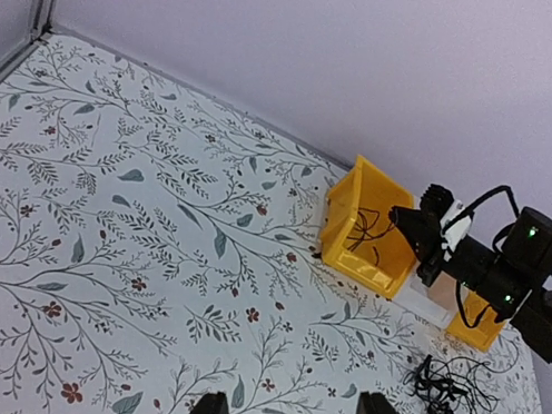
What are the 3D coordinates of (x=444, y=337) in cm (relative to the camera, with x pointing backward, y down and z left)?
(-55.8, 21.5, -27.7)

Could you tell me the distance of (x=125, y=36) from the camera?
1.766 feet

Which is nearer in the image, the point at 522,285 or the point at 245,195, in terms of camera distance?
the point at 522,285

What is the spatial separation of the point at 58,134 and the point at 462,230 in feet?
1.619

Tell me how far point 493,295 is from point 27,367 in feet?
1.613

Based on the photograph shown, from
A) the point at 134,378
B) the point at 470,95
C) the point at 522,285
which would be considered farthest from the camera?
the point at 470,95

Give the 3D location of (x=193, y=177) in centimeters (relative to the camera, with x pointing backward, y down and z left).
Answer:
(-47.0, -3.7, 10.4)

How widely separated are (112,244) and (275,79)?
371 mm

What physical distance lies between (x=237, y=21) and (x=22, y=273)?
1.440 feet

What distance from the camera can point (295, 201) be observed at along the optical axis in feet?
1.793

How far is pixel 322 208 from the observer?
0.571 meters

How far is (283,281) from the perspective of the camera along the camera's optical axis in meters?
0.454

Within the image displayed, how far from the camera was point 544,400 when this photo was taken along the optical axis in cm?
62.4

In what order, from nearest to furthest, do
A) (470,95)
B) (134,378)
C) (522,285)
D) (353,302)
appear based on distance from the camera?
(134,378) → (522,285) → (353,302) → (470,95)

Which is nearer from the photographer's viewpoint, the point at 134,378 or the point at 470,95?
the point at 134,378

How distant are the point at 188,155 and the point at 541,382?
87.7 cm

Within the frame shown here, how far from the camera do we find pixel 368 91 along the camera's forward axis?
1.940 ft

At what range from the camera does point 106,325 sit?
1.025ft

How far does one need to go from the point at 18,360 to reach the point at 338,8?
0.567 metres

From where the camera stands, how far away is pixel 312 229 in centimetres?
53.4

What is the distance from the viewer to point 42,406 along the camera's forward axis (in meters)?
0.241

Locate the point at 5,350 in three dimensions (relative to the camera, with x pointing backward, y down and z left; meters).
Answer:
(-0.248, 0.117, 0.229)

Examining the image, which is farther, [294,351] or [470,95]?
[470,95]
